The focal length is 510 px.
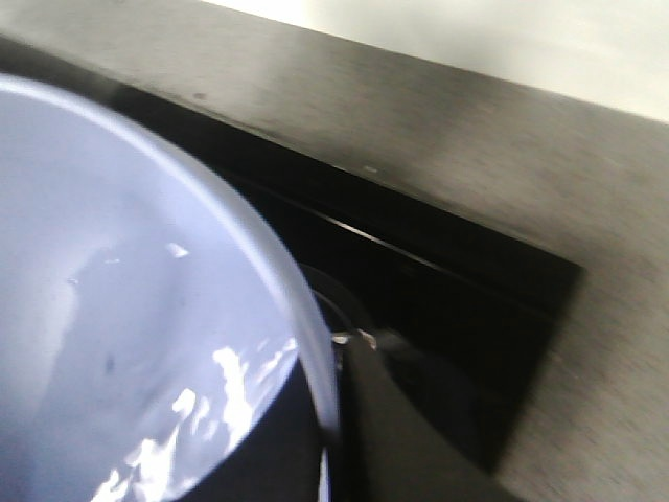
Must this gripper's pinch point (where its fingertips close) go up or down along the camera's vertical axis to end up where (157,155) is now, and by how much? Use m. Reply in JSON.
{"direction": "up", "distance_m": 0.050}

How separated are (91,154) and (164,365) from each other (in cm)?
6.2

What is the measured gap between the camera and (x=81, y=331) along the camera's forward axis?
15.0 cm

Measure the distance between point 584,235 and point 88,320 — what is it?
284 millimetres

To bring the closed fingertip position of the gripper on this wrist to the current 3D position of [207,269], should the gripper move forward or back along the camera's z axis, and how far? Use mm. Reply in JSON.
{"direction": "forward", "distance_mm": 20}

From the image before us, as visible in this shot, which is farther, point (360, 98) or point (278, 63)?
point (278, 63)

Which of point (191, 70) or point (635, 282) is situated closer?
point (635, 282)

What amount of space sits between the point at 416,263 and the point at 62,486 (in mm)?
244

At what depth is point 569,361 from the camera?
11.86 inches

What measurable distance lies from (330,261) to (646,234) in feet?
0.653

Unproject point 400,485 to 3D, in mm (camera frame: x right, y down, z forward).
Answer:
(8, 30, 63)

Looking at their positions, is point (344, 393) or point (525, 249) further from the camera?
point (525, 249)

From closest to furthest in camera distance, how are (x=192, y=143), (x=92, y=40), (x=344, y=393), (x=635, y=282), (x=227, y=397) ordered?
(x=344, y=393), (x=227, y=397), (x=635, y=282), (x=192, y=143), (x=92, y=40)

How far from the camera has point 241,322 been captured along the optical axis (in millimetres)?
137

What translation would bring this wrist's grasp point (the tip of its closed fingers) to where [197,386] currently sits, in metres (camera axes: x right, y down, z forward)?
(-0.041, 0.009, 0.028)

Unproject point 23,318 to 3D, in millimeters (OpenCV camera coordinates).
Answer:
(-91, 23, 149)

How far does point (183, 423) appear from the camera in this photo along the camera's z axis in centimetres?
14.6

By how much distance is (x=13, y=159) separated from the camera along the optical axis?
129 millimetres

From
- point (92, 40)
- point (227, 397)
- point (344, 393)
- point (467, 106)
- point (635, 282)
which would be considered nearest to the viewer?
point (344, 393)

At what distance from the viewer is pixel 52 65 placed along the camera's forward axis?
541 mm

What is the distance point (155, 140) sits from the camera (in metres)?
0.107

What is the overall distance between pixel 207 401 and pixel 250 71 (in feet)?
1.204

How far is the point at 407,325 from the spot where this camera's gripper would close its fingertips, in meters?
0.223

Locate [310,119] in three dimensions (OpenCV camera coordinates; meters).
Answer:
(-0.022, -0.098, 0.415)

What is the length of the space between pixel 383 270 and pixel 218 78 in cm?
24.3

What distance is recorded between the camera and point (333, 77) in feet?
1.381

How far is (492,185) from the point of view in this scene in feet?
1.146
